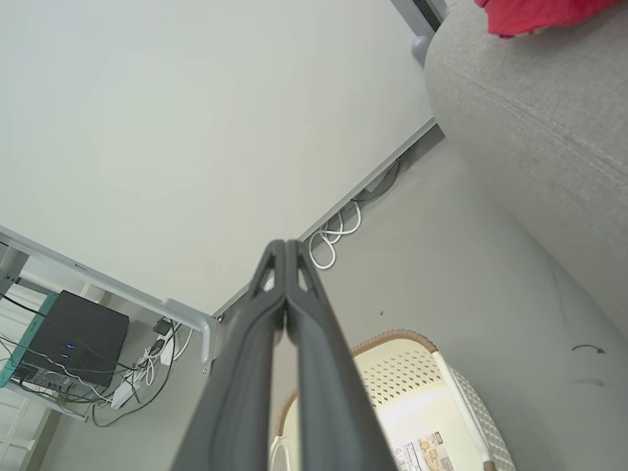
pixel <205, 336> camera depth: 1001 mm.
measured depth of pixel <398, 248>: 728 mm.
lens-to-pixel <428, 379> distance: 492 mm.
